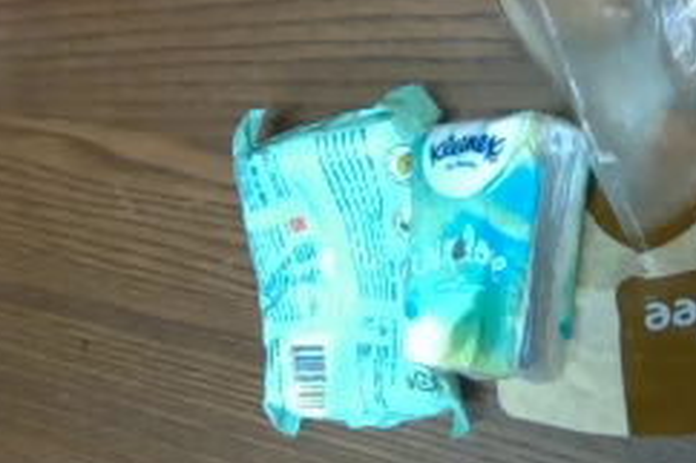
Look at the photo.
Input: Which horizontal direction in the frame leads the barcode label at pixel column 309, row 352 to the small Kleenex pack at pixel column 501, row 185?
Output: right
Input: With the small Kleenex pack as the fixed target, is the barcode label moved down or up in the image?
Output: up
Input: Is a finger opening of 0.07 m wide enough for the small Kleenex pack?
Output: yes
